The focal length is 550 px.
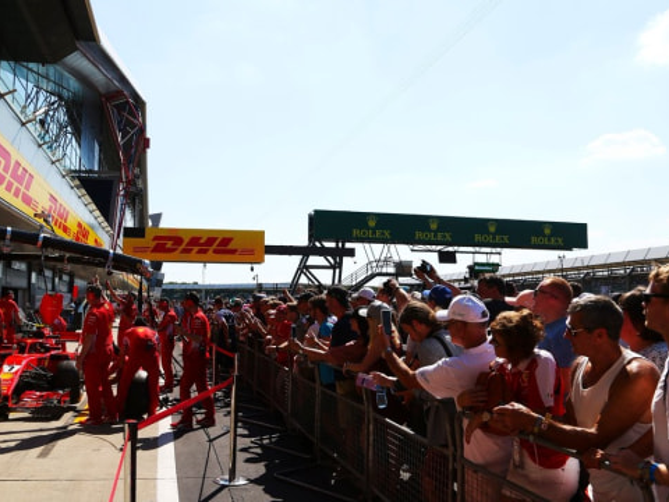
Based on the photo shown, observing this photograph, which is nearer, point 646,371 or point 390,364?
point 646,371

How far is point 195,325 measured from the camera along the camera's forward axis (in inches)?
318

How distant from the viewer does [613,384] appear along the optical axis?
2.55m

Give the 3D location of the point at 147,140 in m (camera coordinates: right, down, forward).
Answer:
(-13.83, -8.16, 39.51)

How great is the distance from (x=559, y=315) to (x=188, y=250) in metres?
25.1

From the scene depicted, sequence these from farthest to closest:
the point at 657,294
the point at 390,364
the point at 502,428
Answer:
the point at 390,364 > the point at 502,428 > the point at 657,294

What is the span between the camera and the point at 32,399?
7993mm

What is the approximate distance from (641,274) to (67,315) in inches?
839

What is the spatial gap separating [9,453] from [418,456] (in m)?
4.80

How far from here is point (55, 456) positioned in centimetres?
586

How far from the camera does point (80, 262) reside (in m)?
8.47

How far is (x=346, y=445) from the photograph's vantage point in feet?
16.8

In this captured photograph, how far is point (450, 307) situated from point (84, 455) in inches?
185

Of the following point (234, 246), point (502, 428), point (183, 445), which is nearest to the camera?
point (502, 428)

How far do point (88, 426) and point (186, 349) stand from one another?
167cm

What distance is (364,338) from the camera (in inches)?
214

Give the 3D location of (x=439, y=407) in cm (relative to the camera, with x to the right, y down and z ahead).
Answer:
(63, 94, 334)

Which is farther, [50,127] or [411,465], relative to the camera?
[50,127]

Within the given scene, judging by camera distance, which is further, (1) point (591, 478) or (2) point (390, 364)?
(2) point (390, 364)

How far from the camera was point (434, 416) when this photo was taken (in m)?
3.45

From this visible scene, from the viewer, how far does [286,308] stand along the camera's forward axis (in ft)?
30.6

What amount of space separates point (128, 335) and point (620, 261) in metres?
43.9

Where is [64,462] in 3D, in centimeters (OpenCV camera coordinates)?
(-287, 225, 565)
